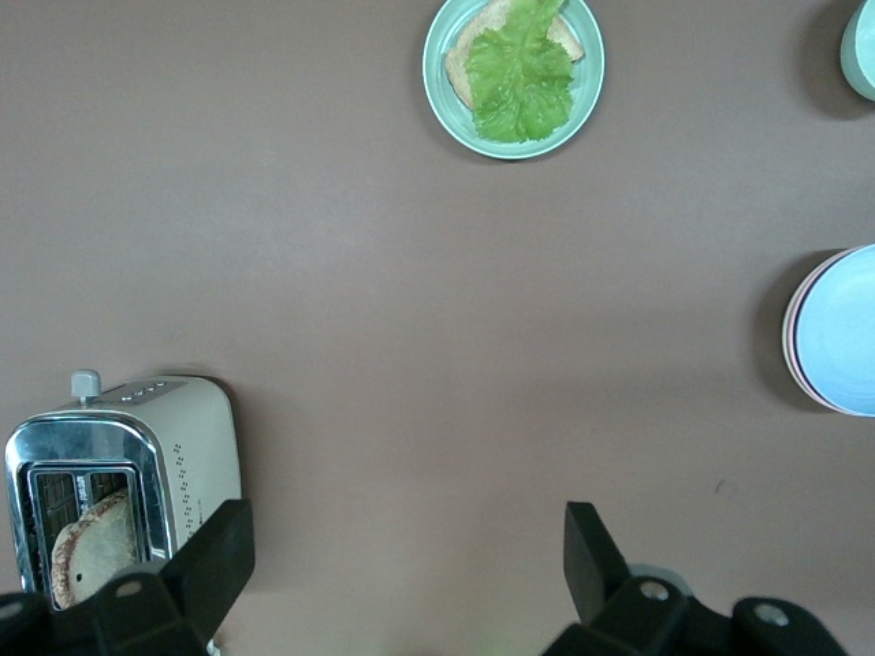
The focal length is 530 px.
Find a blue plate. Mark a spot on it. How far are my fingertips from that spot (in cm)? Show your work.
Where the fingertips would meet: pixel (408, 534), depth ≈ 16.4 cm
Blue plate: pixel (842, 330), depth ≈ 60.6 cm
Ahead = object depth - fingertip depth = 60.6 - 16.4 = 44.2 cm
Right of the fingertips ≈ 47.3 cm
Down from the fingertips ≈ -6.7 cm
Distance = √(ahead² + right² + down²) = √(44.2² + 47.3² + (-6.7)²) = 65.1 cm
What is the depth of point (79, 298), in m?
0.65
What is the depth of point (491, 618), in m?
0.70
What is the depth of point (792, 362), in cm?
59.9
